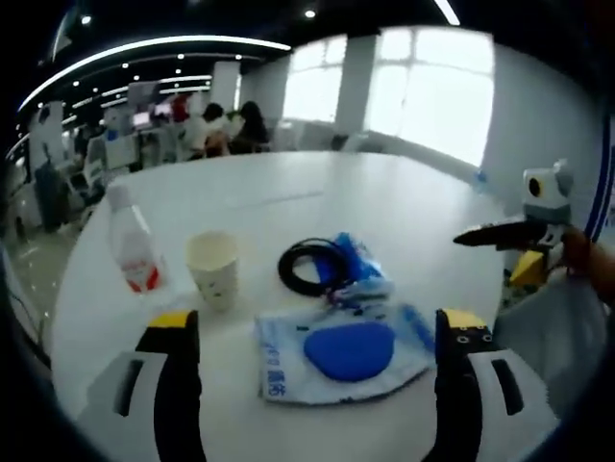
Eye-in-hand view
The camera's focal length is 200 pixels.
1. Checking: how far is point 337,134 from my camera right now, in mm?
2602 millimetres
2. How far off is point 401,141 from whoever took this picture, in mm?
2432 millimetres
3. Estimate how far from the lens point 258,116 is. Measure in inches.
88.5 inches
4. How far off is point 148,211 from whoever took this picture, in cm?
39.7 centimetres
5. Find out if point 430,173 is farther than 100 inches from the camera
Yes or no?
No
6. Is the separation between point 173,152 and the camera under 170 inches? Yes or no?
Yes
